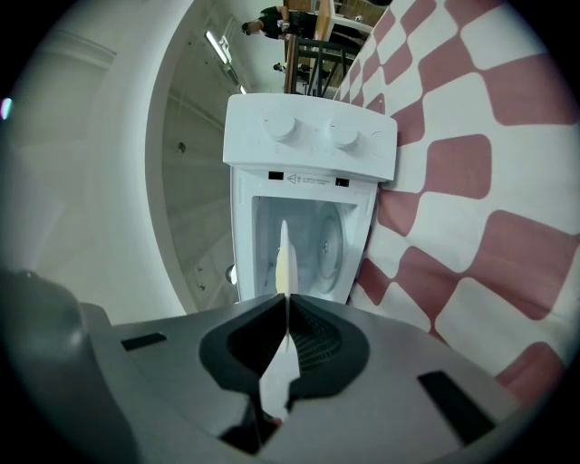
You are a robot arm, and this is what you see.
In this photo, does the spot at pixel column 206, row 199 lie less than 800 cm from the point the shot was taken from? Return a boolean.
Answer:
true
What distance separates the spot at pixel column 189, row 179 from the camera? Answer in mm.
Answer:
It's 2880 mm away.
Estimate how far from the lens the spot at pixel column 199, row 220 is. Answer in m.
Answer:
The spot at pixel column 199, row 220 sits about 3.483 m away.
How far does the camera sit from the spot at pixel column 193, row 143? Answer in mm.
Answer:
Close to 2671 mm.
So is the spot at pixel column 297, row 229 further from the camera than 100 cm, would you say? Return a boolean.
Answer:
false
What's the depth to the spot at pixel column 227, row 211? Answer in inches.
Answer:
Its depth is about 202.9 in.
